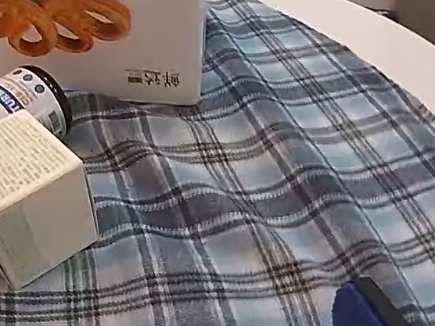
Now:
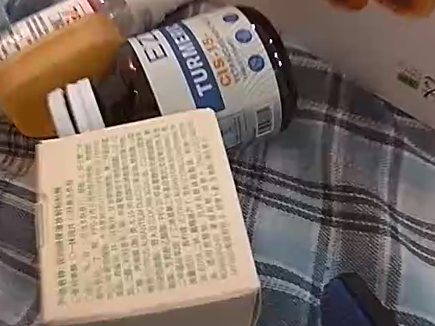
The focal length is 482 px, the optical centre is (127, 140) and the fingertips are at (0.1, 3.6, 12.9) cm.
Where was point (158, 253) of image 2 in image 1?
[24, 168]
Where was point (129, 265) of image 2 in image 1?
[11, 178]
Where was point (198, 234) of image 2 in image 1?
[41, 153]
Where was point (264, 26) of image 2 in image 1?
[38, 71]
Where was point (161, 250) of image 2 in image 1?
[25, 166]
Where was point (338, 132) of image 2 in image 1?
[102, 121]
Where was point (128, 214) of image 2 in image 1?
[0, 159]
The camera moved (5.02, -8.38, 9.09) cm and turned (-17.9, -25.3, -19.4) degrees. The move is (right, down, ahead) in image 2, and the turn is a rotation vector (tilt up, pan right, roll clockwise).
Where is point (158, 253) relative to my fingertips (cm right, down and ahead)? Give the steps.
In image 1: (24, 168)
Lens distortion: small
With the camera's turn undone = (24, 168) rotated by (17.9, 25.3, 19.4) degrees = (262, 15)
Disparity in y = 15 − 253 = -238 px
Pixels from centre = 15 − 140 = -125 px
Depth = (focal length × move down − pixels from centre × move ahead) / disparity = (482 × (-8.38) − (-125) × 9.09) / (-238) = (-4039.16 − (-1136.25)) / (-238) = -2902.91 / (-238) = 12.2 cm
Right of the camera = (x − centre x) × depth / focal length = (158 − 127) × 12.2 / 482 = 0.8 cm
Down from the camera = (y − centre y) × depth / focal length = (253 − 140) × 12.2 / 482 = 2.9 cm
From the fingertips = (right, down, depth) − fingertips = (0.8, 2.9, 12.2) − (0.1, 3.6, 12.9) = (0.7, -0.7, -0.7) cm
Would closing now pinch that exact spot? yes
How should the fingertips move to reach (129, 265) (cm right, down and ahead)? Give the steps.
In image 1: (11, 178)
Lens distortion: small
With the camera's turn undone = (11, 178) rotated by (17.9, 25.3, 19.4) degrees = (245, 21)
Disparity in y = 21 − 265 = -244 px
Pixels from centre = 21 − 140 = -119 px
Depth = (focal length × move down − pixels from centre × move ahead) / disparity = (482 × (-8.38) − (-119) × 9.09) / (-244) = (-4039.16 − (-1081.71)) / (-244) = -2957.45 / (-244) = 12.1 cm
Right of the camera = (x − centre x) × depth / focal length = (129 − 127) × 12.1 / 482 = 0.1 cm
Down from the camera = (y − centre y) × depth / focal length = (265 − 140) × 12.1 / 482 = 3.1 cm
From the fingertips = (right, down, depth) − fingertips = (0.1, 3.1, 12.1) − (0.1, 3.6, 12.9) = (0.0, -0.5, -0.8) cm
Would closing now pinch that exact spot? yes
